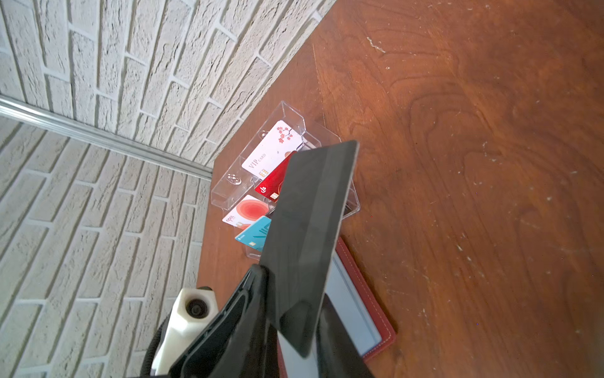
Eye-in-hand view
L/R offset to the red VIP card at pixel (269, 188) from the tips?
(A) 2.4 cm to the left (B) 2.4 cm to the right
(A) 2.4 cm to the left
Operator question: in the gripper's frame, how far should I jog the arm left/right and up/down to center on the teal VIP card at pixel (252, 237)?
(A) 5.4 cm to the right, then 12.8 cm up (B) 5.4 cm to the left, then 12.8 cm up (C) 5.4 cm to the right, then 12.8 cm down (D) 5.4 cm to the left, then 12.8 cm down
(D) 5.4 cm to the left, then 12.8 cm down
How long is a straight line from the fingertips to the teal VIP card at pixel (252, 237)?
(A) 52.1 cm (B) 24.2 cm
(B) 24.2 cm
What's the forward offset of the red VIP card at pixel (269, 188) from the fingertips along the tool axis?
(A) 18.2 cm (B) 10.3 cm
(A) 18.2 cm
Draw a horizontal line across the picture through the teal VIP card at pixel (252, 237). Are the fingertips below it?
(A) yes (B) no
(A) yes
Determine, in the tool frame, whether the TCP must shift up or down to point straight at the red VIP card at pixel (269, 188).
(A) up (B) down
(B) down
